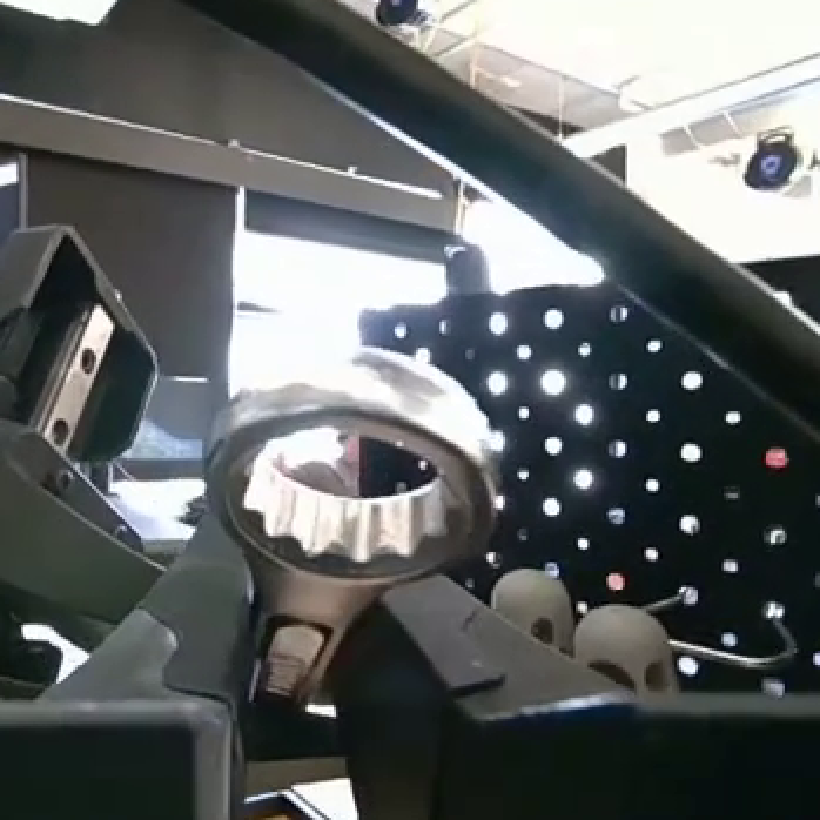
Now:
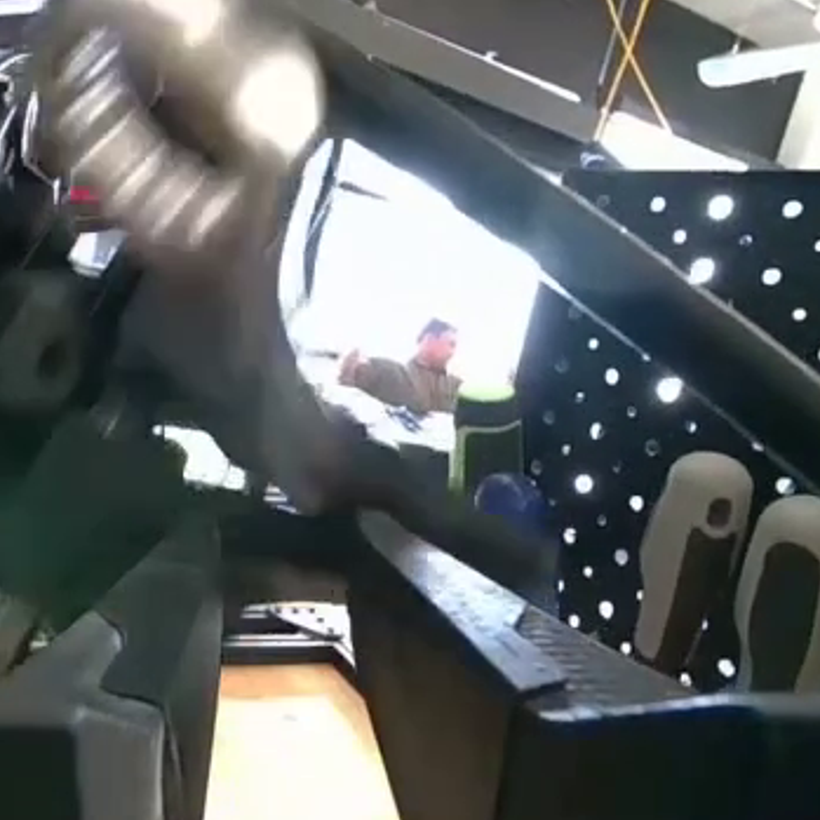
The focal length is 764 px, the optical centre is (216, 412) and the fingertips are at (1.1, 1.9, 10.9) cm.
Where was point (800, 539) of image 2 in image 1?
[611, 655]
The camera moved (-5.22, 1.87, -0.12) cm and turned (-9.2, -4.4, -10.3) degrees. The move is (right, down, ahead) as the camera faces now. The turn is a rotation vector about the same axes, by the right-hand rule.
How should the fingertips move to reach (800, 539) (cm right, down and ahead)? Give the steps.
In image 1: (611, 655)
Lens distortion: small
With the camera's turn undone = (611, 655) rotated by (9.2, 4.4, 10.3) degrees = (629, 604)
Disparity in x = 629 - 800 = -171 px
Pixels from centre = 629 - 216 = 413 px
Depth = (focal length * move right - pixels from centre * move ahead) / disparity = (764 * (-5.22) - 413 * (-0.12)) / (-171) = (-3988.08 - (-49.56)) / (-171) = -3938.52 / (-171) = 23.0 cm
Right of the camera: about 17.8 cm
Down from the camera: about 3.9 cm
Offset = (right, down, depth) - fingertips = (17.8, 3.9, 23.0) - (1.1, 1.9, 10.9) = (16.7, 2.0, 12.1) cm
Would closing now pinch that exact spot? no
